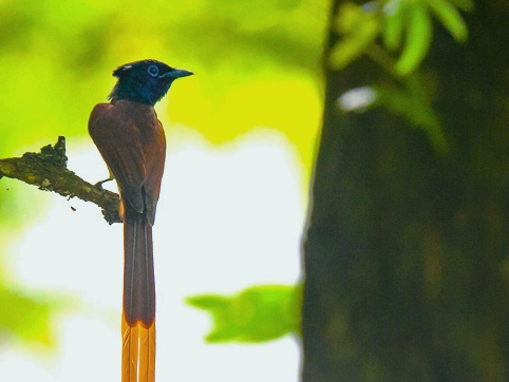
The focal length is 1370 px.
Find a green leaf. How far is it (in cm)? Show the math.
Location: (252, 313)
Opposite edges: (186, 302), (300, 309)
Apparent size = √((300 - 186)² + (309 - 302)²) = 114 px
Real size ≈ 8.8 cm
Depth = focal length · real size / apparent size = 1370 · 8.8 / 114 = 105.8 cm
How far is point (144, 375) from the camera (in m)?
0.771
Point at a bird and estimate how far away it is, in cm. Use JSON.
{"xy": [136, 210], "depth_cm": 77.7}
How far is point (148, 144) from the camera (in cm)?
80.7
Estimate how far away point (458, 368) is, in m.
0.958
